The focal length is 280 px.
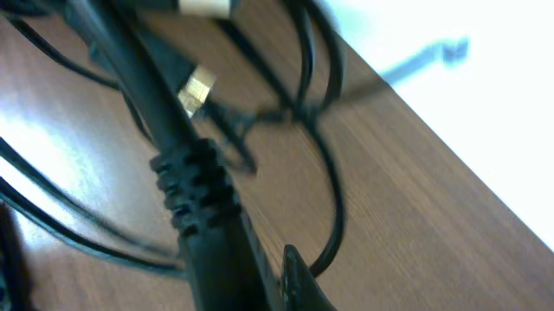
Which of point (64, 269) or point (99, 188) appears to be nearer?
point (64, 269)

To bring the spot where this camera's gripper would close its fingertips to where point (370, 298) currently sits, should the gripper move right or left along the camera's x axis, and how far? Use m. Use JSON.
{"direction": "right", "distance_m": 0.149}

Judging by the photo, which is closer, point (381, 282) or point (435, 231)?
point (381, 282)

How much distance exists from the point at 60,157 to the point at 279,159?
1.302 feet

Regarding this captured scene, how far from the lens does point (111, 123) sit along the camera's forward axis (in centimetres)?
53.7

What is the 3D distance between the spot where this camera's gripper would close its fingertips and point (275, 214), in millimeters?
389

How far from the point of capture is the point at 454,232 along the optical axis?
1.576 feet

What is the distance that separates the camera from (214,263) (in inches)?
2.34

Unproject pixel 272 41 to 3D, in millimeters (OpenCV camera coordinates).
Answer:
(-5, -265, 649)

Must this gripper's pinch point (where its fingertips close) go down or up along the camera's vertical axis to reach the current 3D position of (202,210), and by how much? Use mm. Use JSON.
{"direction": "up", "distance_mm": 23}

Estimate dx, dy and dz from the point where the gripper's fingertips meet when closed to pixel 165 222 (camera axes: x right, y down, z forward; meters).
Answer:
(-0.180, 0.077, 0.369)

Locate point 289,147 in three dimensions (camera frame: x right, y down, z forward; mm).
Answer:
(28, -15, 534)

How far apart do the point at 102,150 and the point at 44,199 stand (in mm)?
118

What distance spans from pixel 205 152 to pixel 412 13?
21.40 inches

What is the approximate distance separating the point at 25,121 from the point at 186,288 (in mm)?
448

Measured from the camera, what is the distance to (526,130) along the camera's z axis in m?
0.417

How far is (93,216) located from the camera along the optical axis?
0.463 metres

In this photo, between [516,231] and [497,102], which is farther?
[516,231]

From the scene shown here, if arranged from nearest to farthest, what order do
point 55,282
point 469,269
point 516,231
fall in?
point 55,282 → point 469,269 → point 516,231

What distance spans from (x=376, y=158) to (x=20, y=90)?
2.361 feet

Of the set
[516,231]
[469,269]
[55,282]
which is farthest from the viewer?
[516,231]

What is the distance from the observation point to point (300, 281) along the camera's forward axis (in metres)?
0.067

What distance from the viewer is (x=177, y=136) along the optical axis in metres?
0.063

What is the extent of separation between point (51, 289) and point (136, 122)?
0.975 ft

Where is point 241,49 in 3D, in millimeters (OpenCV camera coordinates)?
(-74, -239, 634)

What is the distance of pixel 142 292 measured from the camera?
41.9 centimetres

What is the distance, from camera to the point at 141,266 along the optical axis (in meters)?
0.434
